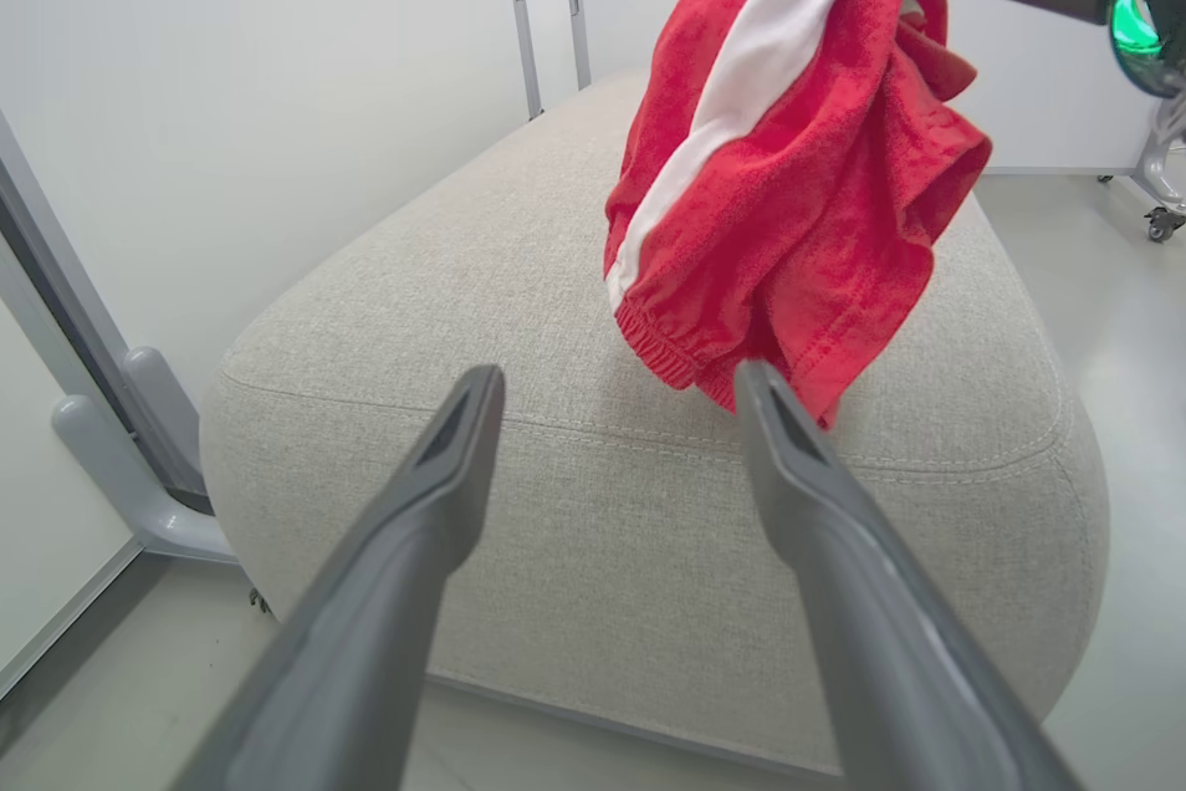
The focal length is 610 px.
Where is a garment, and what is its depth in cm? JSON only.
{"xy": [804, 161], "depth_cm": 17.4}
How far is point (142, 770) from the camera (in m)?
0.486
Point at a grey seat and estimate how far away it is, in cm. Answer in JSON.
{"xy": [622, 612], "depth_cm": 32.0}
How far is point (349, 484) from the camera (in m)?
0.342
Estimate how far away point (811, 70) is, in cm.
17.4
